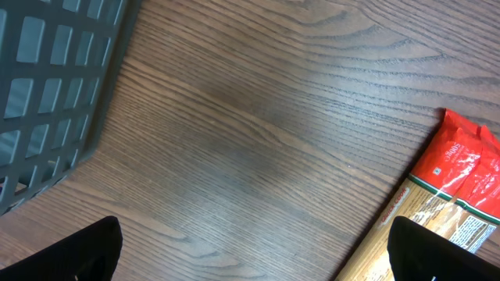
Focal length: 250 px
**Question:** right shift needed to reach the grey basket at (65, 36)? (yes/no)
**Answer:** no

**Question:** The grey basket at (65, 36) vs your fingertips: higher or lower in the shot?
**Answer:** In the shot, the grey basket at (65, 36) appears higher than the fingertips.

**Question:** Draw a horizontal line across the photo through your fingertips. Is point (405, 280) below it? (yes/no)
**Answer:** Yes.

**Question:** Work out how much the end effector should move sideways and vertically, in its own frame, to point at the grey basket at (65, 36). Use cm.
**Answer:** Go 12.2 cm to the left and 6.2 cm up.

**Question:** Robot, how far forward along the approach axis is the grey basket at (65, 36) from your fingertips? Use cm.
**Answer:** Estimated 10.7 cm.

